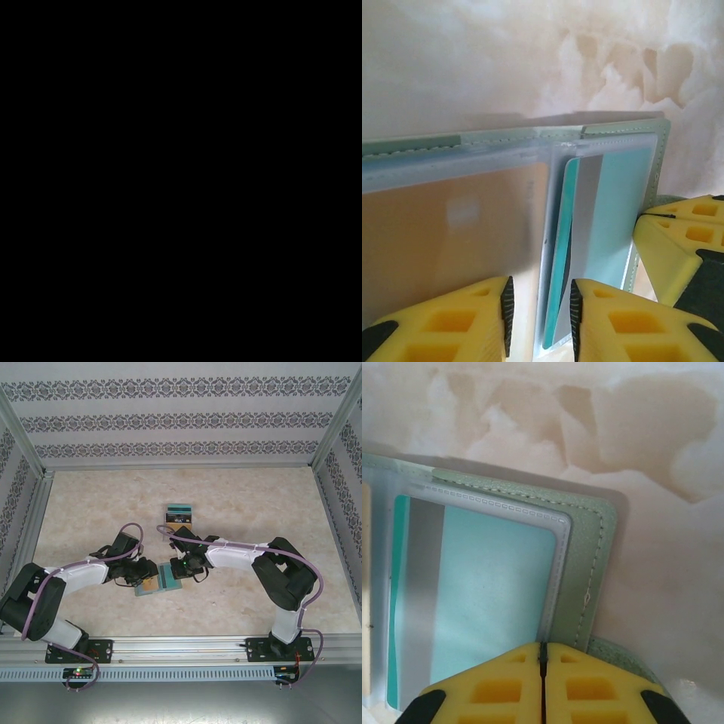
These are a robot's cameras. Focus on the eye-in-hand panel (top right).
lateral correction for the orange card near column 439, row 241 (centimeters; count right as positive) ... -3.0
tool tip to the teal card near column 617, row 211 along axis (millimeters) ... 46
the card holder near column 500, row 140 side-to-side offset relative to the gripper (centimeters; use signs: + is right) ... -1.3
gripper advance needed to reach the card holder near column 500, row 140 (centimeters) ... 1.8
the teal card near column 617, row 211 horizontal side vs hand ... right
